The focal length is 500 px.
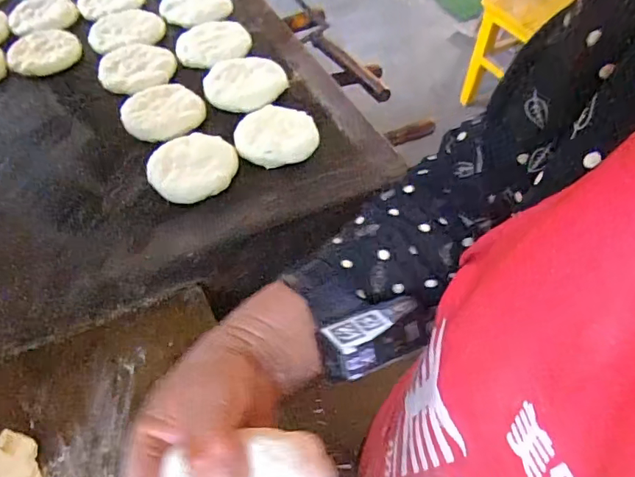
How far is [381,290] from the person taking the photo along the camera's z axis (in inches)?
12.55

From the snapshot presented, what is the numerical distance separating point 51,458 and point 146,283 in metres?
0.219

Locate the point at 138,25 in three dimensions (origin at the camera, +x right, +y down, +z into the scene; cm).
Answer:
(-31.4, -37.0, 87.8)

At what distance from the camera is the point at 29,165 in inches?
27.07

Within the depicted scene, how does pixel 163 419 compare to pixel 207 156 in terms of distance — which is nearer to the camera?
pixel 163 419

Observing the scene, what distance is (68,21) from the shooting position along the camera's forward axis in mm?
928

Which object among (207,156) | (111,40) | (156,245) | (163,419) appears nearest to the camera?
(163,419)

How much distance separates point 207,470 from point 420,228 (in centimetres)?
19.7

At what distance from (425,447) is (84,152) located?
0.623 m

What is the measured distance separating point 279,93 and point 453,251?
529 mm

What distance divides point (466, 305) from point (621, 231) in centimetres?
8.7

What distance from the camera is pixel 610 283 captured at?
0.623ft

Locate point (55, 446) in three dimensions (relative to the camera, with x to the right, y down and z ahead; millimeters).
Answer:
(-281, 223, 502)

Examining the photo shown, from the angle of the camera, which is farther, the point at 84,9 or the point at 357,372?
the point at 84,9

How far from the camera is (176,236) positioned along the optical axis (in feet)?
2.016

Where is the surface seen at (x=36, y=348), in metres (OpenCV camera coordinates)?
(-0.344, 0.135, 0.579)

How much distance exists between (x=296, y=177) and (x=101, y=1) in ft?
1.930

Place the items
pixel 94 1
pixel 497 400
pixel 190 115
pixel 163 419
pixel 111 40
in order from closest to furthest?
1. pixel 497 400
2. pixel 163 419
3. pixel 190 115
4. pixel 111 40
5. pixel 94 1

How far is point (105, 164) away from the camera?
67.5 centimetres

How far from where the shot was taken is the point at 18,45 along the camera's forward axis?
0.877m

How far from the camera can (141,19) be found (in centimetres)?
89.4

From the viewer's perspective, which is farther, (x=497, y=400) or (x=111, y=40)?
(x=111, y=40)

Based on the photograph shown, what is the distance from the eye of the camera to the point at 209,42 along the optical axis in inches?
33.45
